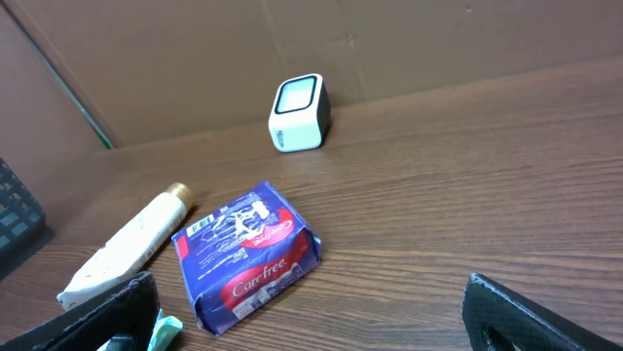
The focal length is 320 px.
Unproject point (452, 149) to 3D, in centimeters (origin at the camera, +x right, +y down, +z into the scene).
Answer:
(18.7, -3.2, 41.0)

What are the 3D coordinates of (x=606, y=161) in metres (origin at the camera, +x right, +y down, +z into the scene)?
(0.298, -0.013, 0.312)

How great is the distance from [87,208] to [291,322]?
0.583 m

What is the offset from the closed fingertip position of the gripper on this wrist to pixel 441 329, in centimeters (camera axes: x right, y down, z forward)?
(10.0, 8.1, 14.1)

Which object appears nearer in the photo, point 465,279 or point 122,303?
point 122,303

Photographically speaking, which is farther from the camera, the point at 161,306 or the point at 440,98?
the point at 440,98

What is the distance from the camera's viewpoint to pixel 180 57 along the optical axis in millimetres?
718

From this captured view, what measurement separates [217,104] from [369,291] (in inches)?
24.53

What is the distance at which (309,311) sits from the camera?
28.5cm

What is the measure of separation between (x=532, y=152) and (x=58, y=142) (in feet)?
3.930

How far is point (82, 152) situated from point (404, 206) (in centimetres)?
108.2

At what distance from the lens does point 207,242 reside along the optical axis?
0.320 metres

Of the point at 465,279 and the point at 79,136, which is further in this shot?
the point at 79,136

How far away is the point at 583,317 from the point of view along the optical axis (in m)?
0.212

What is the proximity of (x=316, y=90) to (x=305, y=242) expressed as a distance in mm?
313

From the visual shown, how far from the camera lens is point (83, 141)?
1.023m

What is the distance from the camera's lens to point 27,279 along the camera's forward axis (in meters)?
0.497

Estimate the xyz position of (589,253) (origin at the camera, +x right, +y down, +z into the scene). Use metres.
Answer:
(0.220, 0.062, 0.245)

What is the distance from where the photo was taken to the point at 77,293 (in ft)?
1.128

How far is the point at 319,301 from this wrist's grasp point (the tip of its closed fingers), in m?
0.212

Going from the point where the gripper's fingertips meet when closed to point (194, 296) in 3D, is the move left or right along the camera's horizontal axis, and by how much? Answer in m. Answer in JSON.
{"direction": "left", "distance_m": 0.100}

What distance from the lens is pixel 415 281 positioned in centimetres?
27.4

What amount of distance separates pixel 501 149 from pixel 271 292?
0.313 metres

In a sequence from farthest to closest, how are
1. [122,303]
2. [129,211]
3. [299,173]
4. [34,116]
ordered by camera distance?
[34,116], [129,211], [299,173], [122,303]

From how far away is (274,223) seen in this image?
310mm

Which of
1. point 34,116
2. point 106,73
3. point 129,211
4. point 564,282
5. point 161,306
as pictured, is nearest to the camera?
point 564,282

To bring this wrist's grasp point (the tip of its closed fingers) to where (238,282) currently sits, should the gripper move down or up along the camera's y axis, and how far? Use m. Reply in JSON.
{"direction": "down", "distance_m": 0.061}
